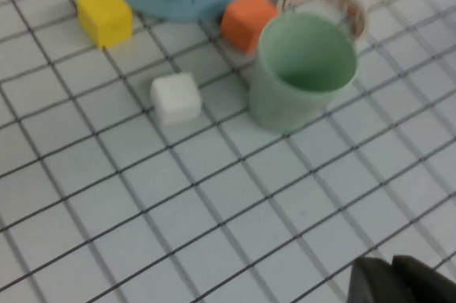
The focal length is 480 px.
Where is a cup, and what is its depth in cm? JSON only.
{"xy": [307, 62], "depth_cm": 43.2}
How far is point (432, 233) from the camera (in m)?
0.418
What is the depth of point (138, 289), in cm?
36.4
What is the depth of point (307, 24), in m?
0.403
